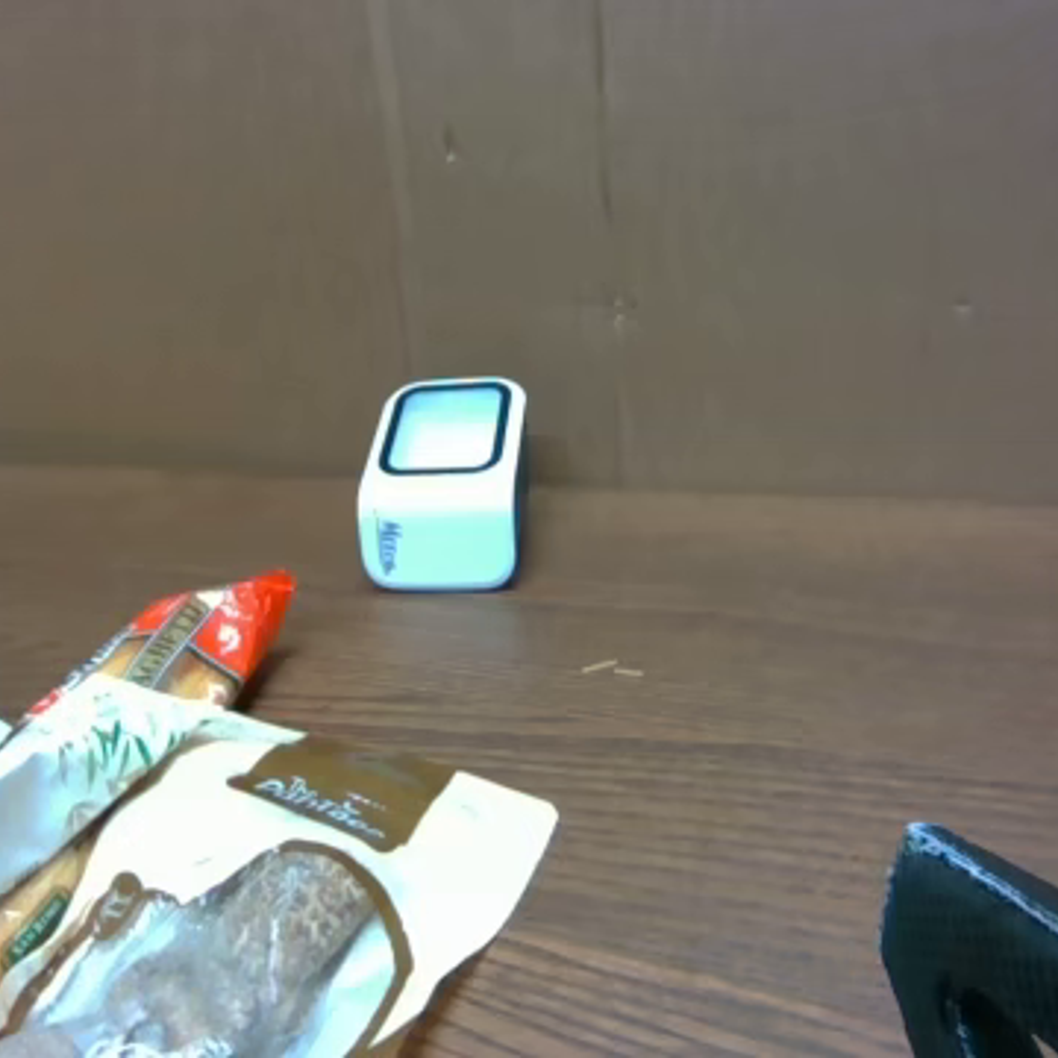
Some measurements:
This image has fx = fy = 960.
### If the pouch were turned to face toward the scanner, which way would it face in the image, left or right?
Right.

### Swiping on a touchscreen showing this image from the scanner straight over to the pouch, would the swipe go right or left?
Left.

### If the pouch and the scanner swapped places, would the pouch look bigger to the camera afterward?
No.

